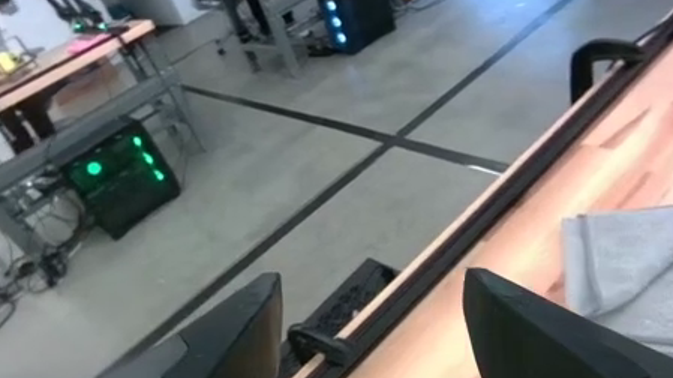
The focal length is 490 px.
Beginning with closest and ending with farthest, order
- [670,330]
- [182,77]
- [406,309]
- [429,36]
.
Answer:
[670,330] < [406,309] < [429,36] < [182,77]

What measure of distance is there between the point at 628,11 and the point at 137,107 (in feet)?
9.163

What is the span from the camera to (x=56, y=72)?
238.2cm

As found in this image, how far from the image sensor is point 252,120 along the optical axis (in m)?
3.191

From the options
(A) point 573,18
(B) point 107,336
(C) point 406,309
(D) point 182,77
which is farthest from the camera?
(D) point 182,77

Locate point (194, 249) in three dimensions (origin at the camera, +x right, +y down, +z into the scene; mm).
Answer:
(-664, 284, 2235)

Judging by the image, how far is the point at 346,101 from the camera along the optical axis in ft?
9.703

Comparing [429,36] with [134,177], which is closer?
[134,177]

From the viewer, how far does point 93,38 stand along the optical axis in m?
2.621

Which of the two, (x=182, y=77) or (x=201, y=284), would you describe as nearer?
(x=201, y=284)

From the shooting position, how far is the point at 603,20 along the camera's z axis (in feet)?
9.052

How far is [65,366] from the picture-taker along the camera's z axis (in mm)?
1873

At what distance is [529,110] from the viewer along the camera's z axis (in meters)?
2.256

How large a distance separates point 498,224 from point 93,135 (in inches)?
96.77

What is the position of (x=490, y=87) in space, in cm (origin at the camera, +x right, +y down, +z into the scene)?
(79.4, -51.9, 254.1)

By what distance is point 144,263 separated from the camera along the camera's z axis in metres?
2.281

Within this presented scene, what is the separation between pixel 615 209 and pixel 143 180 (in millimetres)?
2502

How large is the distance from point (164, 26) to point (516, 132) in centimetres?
497.2

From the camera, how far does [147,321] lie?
193.8cm

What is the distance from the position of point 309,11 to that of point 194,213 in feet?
6.263

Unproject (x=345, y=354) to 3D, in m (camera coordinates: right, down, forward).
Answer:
(0.008, 0.155, 0.449)

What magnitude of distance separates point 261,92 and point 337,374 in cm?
324.7

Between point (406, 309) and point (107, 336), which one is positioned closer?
point (406, 309)
